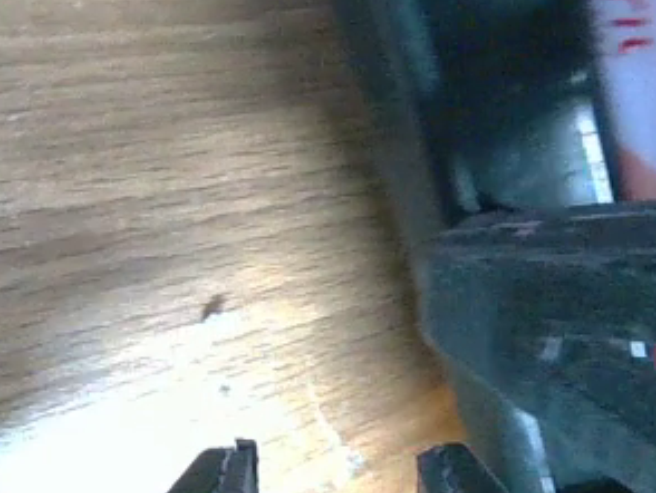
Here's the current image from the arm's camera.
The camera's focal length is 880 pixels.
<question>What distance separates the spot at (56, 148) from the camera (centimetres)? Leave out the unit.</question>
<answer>10.3</answer>
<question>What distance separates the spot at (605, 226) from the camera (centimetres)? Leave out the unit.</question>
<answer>8.2</answer>
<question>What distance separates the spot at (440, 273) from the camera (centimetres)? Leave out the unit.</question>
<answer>9.2</answer>
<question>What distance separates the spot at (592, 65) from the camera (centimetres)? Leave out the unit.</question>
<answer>9.9</answer>
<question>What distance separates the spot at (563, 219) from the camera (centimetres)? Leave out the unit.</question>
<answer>8.6</answer>
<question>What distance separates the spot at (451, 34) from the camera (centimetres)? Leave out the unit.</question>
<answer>9.6</answer>
